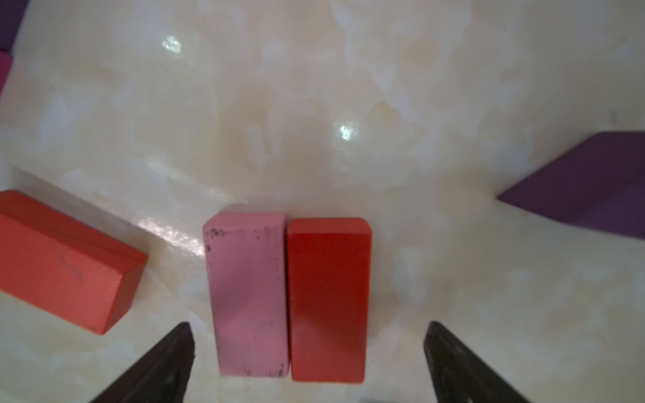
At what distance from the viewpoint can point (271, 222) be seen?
87 millimetres

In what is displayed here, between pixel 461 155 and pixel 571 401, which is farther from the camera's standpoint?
pixel 571 401

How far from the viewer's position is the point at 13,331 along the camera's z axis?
109mm

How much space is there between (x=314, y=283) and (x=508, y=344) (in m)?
0.098

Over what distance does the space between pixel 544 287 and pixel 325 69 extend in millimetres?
124

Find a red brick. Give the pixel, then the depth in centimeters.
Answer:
[329, 296], 9.0 centimeters

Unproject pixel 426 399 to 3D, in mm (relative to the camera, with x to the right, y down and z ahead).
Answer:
(50, 89, 124)

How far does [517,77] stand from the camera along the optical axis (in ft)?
0.304

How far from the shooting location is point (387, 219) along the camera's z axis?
0.103 meters

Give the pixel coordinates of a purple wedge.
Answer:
(607, 186)

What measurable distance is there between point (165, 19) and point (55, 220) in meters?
0.085

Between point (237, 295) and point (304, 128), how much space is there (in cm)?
6.3

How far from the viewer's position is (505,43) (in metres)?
0.090

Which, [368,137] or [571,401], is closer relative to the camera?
[368,137]

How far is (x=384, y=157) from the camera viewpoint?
0.097 meters

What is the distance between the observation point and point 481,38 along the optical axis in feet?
0.292

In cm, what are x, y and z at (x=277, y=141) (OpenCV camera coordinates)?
(-1.8, -2.2, 9.4)

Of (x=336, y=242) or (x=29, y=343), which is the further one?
(x=29, y=343)

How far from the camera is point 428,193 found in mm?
101

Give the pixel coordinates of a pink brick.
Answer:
(246, 292)
